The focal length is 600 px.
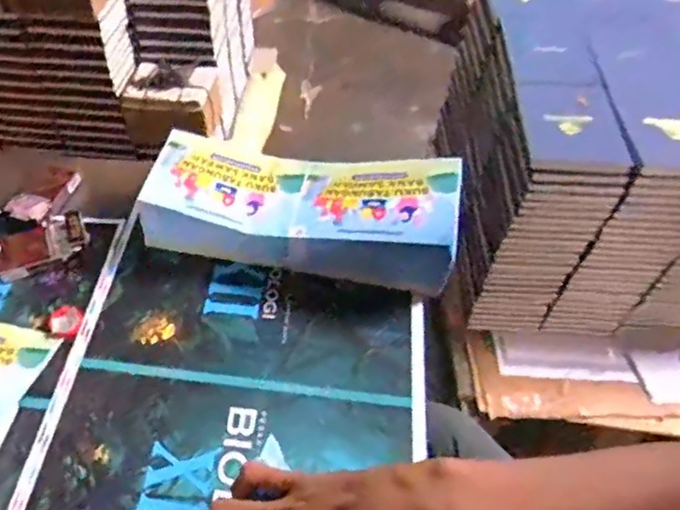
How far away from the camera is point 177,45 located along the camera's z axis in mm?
1519

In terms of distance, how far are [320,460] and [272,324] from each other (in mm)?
136

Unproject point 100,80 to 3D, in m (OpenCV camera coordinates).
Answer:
(-0.605, -0.441, 1.454)

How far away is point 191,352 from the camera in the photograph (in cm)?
55.7

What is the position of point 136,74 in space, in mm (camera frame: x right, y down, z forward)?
(-521, -463, 1491)

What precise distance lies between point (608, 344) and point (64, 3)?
4.751ft

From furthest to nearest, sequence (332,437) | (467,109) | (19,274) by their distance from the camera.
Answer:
(467,109) > (19,274) > (332,437)

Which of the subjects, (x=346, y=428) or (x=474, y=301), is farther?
(x=474, y=301)

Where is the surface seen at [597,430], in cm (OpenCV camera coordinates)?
(49.0, 34.0, 125.1)

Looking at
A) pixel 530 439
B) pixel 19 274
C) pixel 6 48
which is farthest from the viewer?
pixel 6 48

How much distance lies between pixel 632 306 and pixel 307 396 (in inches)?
39.84

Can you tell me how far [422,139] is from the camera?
2153mm

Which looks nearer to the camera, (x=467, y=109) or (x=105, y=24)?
(x=467, y=109)

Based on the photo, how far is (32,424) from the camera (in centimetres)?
49.7

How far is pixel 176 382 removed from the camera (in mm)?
534

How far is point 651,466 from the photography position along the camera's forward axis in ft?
1.25

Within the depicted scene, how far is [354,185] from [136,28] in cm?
114.2

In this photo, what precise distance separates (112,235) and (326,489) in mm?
405

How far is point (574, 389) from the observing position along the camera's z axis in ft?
4.23

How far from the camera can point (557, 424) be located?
125.0 cm

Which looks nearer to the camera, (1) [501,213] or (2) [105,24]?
(1) [501,213]

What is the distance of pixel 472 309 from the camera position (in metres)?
1.31

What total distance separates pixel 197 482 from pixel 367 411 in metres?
0.15
